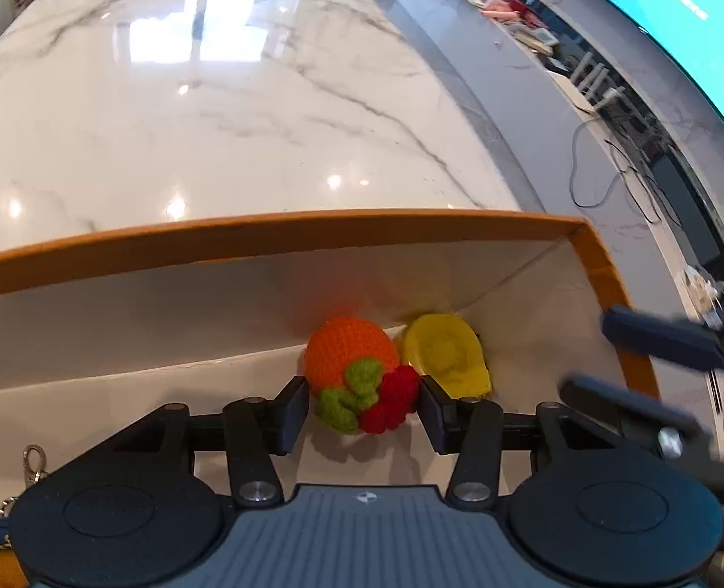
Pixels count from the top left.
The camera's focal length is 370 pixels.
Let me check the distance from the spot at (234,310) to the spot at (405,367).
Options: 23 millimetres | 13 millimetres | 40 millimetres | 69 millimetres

69 millimetres

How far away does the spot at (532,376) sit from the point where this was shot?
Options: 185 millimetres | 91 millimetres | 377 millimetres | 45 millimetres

185 millimetres

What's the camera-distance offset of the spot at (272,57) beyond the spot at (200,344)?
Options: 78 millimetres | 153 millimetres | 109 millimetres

153 millimetres

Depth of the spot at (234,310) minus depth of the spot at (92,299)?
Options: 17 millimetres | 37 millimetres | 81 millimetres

37 millimetres

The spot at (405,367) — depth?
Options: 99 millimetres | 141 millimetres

141 millimetres

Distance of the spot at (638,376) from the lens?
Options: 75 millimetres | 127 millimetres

127 millimetres

